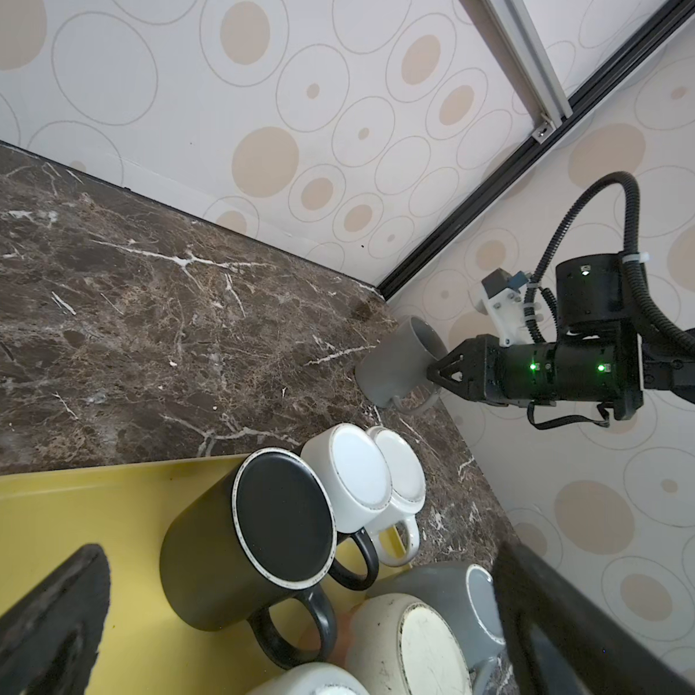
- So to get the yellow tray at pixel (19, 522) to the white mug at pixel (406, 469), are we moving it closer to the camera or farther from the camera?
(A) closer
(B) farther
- B
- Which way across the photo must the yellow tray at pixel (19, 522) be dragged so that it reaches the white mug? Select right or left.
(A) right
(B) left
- A
